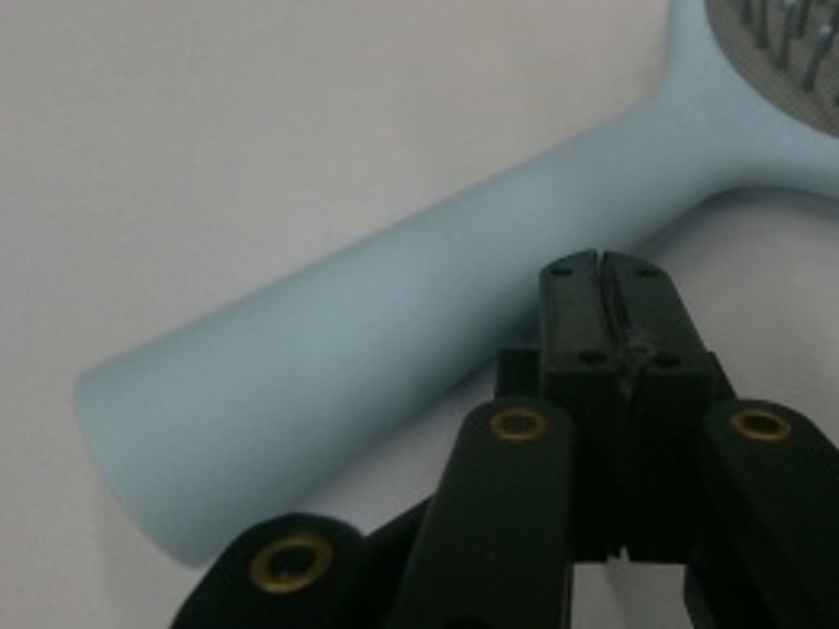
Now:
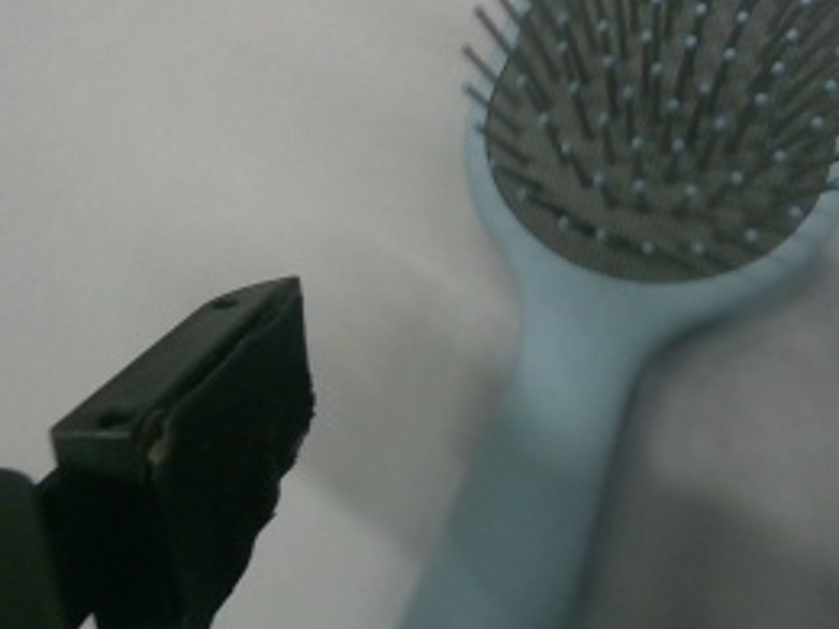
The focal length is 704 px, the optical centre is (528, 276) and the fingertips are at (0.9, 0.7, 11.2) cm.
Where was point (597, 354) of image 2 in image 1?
[706, 137]
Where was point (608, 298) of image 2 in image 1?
[740, 103]
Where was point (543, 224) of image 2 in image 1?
[727, 21]
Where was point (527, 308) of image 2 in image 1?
[665, 79]
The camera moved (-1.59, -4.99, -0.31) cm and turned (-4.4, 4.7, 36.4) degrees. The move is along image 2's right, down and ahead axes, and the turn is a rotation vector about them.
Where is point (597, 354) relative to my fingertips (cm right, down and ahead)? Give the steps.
Same point in image 1: (706, 137)
Lens distortion: small
Corrected for the turn = (706, 137) rotated by (4.4, -4.7, -36.4) degrees = (518, 23)
Parallax in y = 23 − 354 = -331 px
Pixels from centre = 23 − 276 = -253 px
Depth = (focal length × move down − pixels from centre × move ahead) / parallax = (704 × (-4.99) − (-253) × (-0.31)) / (-331) = (-3512.96 − 78.43) / (-331) = -3591.39 / (-331) = 10.9 cm
Right of the camera = (x − centre x) × depth / focal length = (597 − 528) × 10.9 / 704 = 1.1 cm
Down from the camera = (y − centre y) × depth / focal length = (354 − 276) × 10.9 / 704 = 1.2 cm
From the fingertips = (right, down, depth) − fingertips = (1.1, 1.2, 10.9) − (0.9, 0.7, 11.2) = (0.2, 0.5, -0.3) cm
Between the fingers? yes
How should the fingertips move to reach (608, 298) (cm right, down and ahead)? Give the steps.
Same point in image 1: (740, 103)
Lens distortion: small
Corrected for the turn = (740, 103) rotated by (4.4, -4.7, -36.4) degrees = (526, -26)
Parallax in y = -26 − 298 = -324 px
Pixels from centre = -26 − 276 = -302 px
Depth = (focal length × move down − pixels from centre × move ahead) / parallax = (704 × (-4.99) − (-302) × (-0.31)) / (-324) = (-3512.96 − 93.62) / (-324) = -3606.58 / (-324) = 11.1 cm
Right of the camera = (x − centre x) × depth / focal length = (608 − 528) × 11.1 / 704 = 1.3 cm
Down from the camera = (y − centre y) × depth / focal length = (298 − 276) × 11.1 / 704 = 0.3 cm
From the fingertips = (right, down, depth) − fingertips = (1.3, 0.3, 11.1) − (0.9, 0.7, 11.2) = (0.4, -0.4, -0.1) cm
Between the fingers? yes
